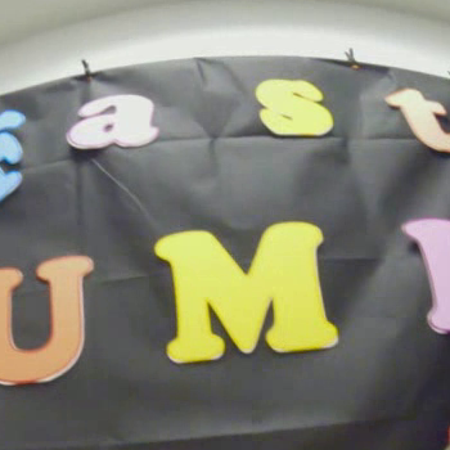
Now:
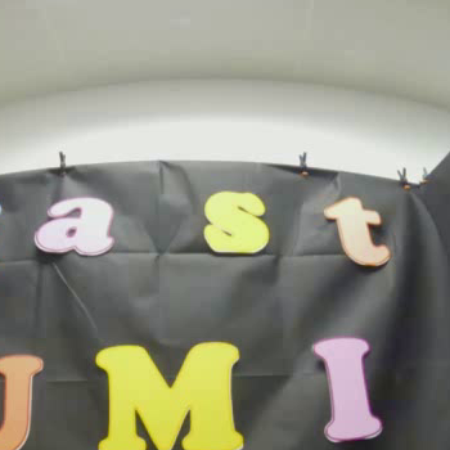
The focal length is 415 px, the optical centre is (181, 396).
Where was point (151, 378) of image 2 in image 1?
[222, 265]
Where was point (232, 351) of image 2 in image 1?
[313, 232]
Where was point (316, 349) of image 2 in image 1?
[407, 230]
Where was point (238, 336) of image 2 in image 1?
[317, 216]
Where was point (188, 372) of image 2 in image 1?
[265, 256]
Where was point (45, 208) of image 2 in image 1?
[75, 110]
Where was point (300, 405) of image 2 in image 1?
[396, 291]
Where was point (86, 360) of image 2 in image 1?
[144, 252]
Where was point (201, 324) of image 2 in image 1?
[272, 206]
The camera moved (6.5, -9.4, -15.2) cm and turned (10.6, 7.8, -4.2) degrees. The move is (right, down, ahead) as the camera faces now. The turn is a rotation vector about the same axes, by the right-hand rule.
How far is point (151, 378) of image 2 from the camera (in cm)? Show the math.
In image 1: (222, 265)
Lens distortion: too large to triangulate
Depth by eye ~ 101.5 cm
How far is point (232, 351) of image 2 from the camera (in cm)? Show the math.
In image 1: (313, 232)
Lens distortion: too large to triangulate
Depth by eye ~ 103.3 cm
